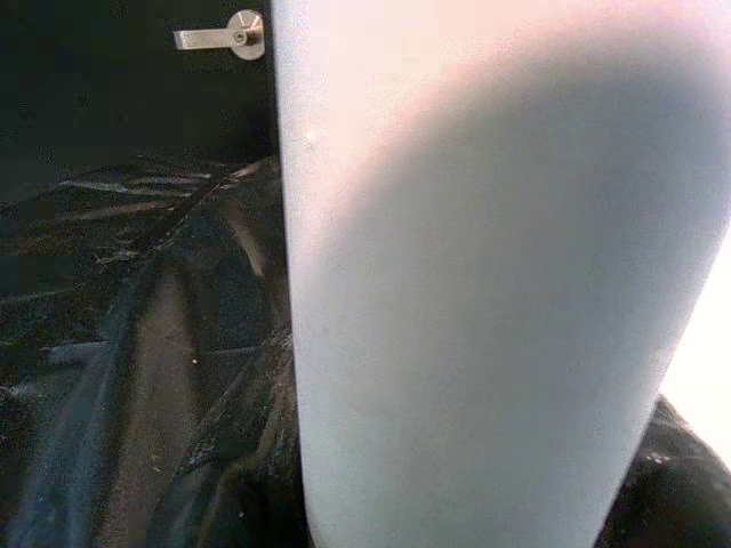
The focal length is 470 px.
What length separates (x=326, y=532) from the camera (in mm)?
62

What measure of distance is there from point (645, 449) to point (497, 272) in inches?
1.30

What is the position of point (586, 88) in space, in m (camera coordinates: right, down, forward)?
(0.021, -0.018, 0.046)

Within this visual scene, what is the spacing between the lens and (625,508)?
0.062m

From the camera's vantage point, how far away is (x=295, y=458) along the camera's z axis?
61mm

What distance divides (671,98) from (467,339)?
0.107 feet

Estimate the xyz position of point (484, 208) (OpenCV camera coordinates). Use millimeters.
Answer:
(12, -7, 51)

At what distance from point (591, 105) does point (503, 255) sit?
0.017 m

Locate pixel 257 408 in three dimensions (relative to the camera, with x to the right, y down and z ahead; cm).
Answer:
(-1.6, 1.8, 6.3)

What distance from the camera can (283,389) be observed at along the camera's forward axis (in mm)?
65

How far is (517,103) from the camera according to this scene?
4.7 cm

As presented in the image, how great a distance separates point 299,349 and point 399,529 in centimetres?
2.6

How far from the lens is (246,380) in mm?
69

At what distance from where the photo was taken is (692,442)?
61 millimetres

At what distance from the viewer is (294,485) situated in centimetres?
6.1

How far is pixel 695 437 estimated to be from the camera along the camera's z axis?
0.062 meters
